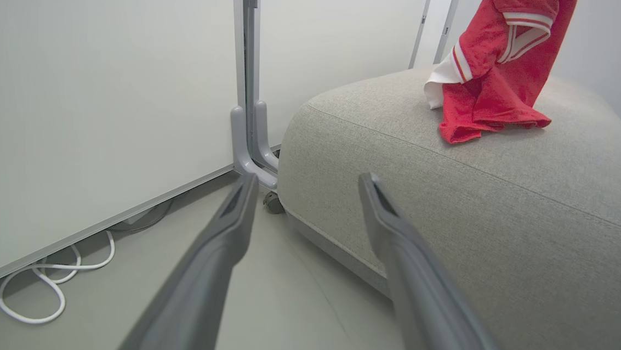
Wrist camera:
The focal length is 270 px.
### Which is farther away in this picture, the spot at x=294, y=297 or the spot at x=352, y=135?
The spot at x=294, y=297

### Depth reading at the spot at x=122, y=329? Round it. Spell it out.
Forty-five centimetres

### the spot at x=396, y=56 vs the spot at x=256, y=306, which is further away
The spot at x=396, y=56

